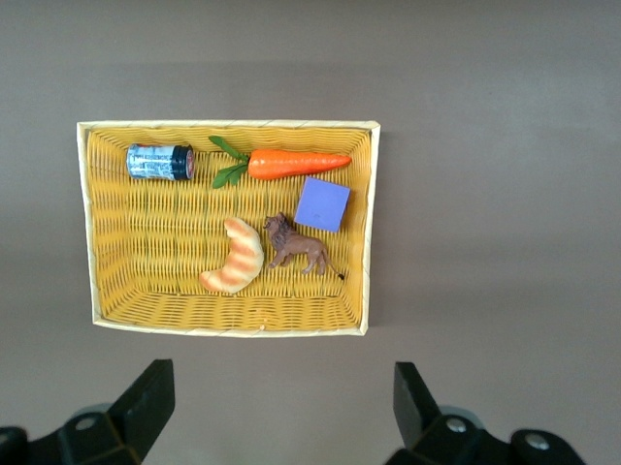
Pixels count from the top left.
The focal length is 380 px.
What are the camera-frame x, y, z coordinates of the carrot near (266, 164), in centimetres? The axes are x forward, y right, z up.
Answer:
[51.2, -6.4, 9.5]
